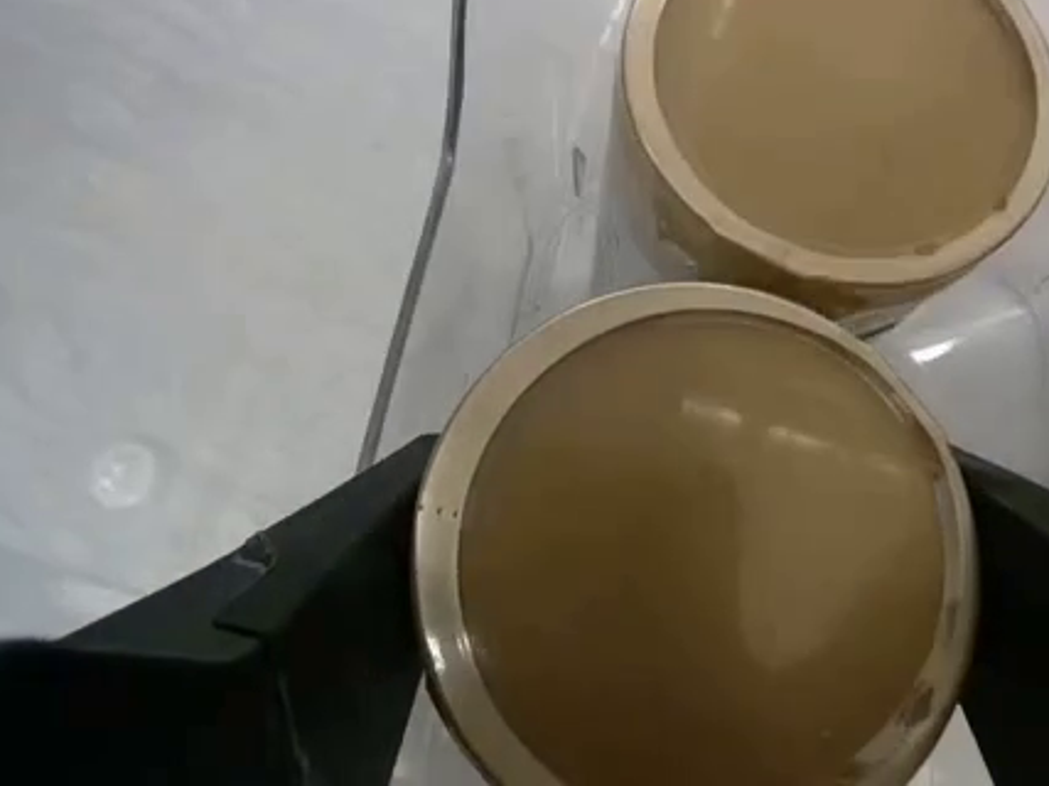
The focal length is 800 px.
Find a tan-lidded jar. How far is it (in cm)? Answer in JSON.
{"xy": [698, 546], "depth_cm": 8.2}
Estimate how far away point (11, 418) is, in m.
0.200
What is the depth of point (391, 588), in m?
0.080
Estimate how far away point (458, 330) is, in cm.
21.6
